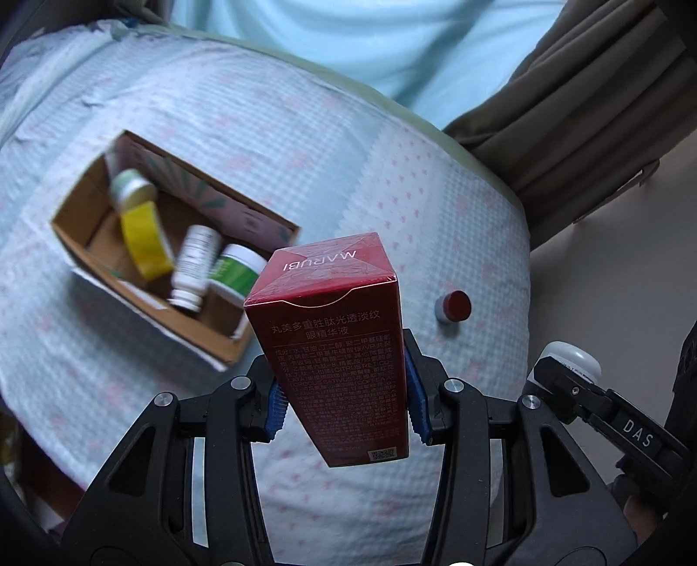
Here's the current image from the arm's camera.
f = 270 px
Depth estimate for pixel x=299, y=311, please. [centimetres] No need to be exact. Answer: approximately 7 centimeters
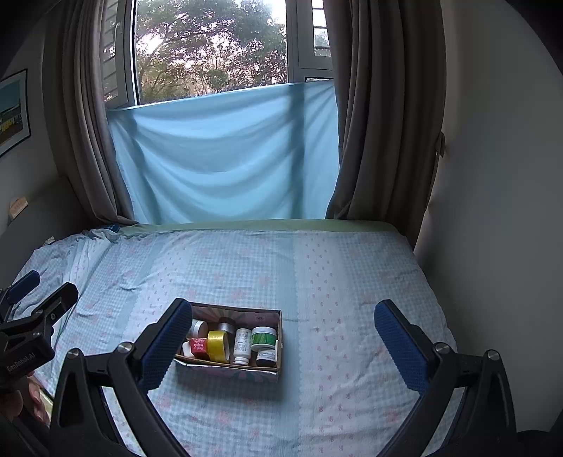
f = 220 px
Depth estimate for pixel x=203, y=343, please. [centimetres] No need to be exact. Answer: approximately 47 centimeters
